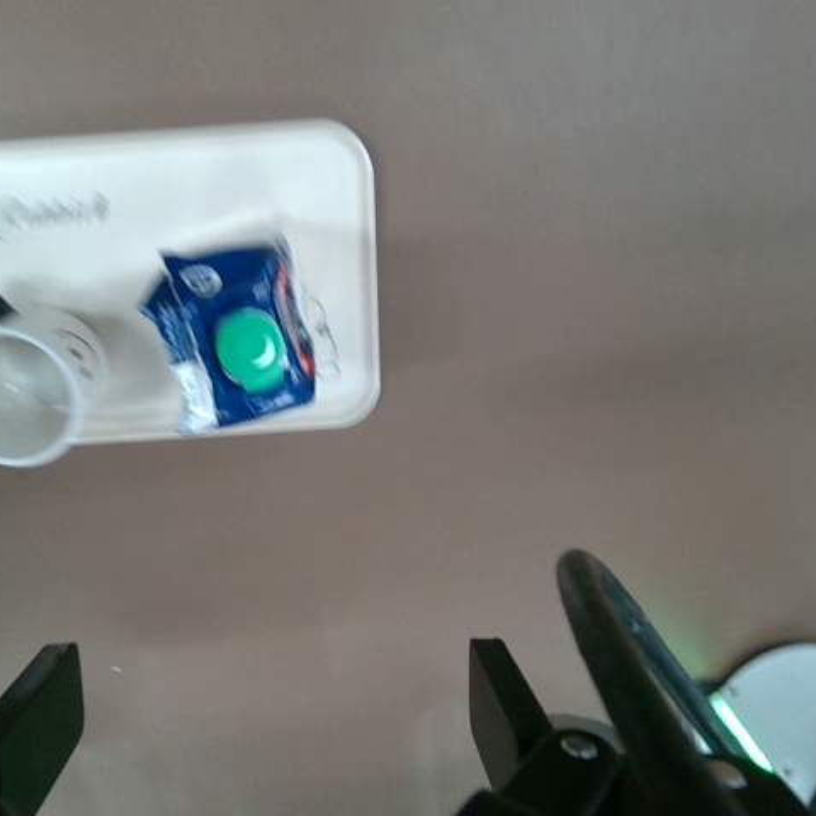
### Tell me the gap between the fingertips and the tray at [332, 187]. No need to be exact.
Around 0.37 meters.

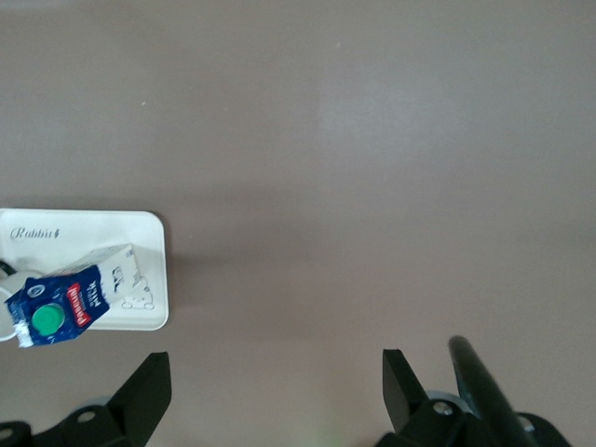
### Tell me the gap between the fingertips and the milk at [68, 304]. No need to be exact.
Around 0.42 meters.

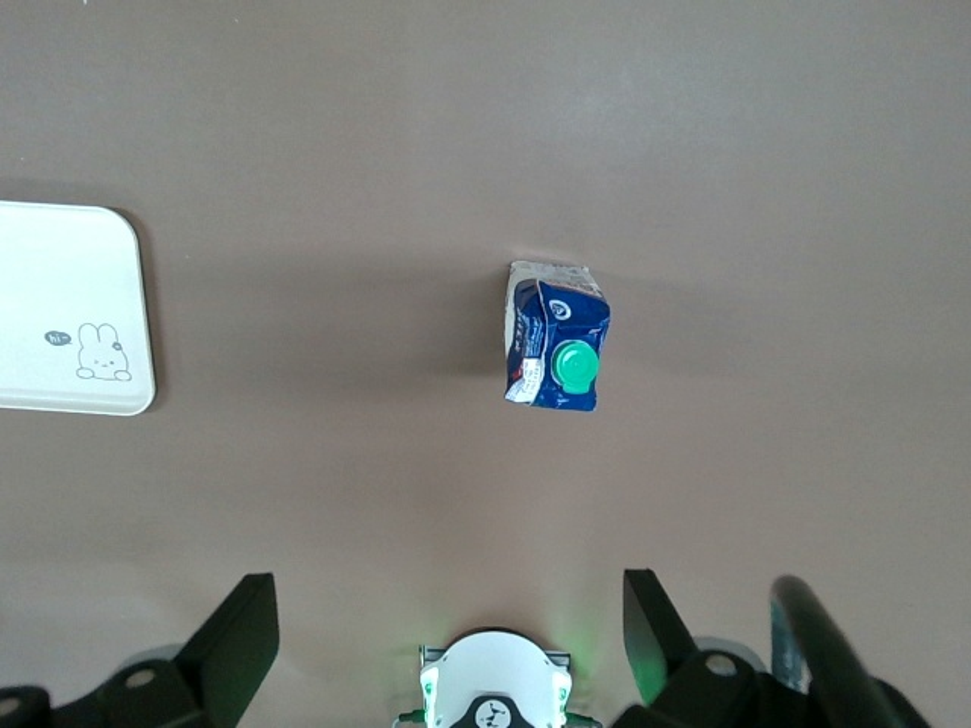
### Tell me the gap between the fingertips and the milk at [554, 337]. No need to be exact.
Around 0.25 meters.

